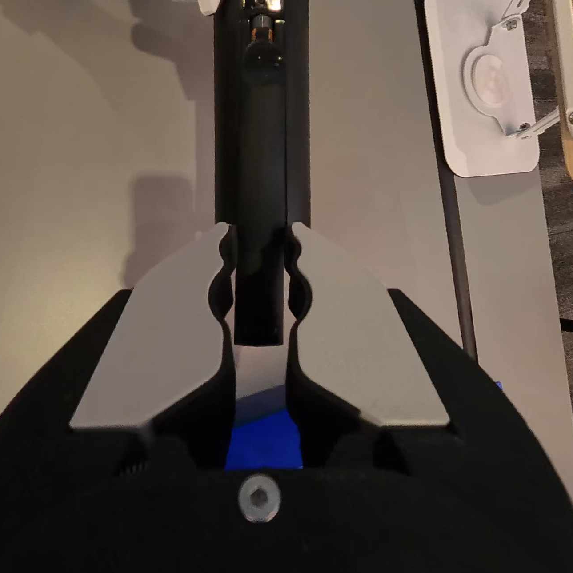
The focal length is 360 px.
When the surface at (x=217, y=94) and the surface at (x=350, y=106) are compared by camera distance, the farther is the surface at (x=350, y=106).
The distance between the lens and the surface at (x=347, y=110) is 355 mm.
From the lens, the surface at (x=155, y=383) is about 72 mm away.
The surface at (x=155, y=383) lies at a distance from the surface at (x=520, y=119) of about 553 mm.
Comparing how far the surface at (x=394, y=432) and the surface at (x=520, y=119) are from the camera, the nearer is the surface at (x=394, y=432).
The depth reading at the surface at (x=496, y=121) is 439 mm.
